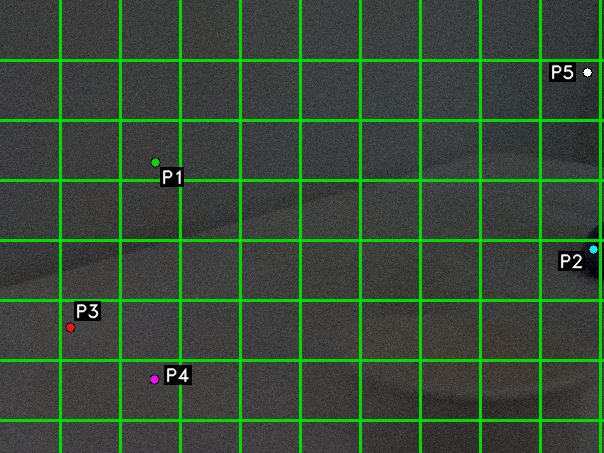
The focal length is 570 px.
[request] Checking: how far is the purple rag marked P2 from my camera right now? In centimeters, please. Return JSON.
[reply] {"value_cm": 42.0}
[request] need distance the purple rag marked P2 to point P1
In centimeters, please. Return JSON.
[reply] {"value_cm": 33.8}
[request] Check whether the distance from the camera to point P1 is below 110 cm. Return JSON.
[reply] {"value": true}
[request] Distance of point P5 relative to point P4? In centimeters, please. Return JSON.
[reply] {"value_cm": 105.5}
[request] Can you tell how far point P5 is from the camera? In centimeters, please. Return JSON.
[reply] {"value_cm": 107.4}
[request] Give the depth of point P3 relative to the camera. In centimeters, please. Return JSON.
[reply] {"value_cm": 34.6}
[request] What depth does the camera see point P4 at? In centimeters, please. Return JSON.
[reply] {"value_cm": 29.7}
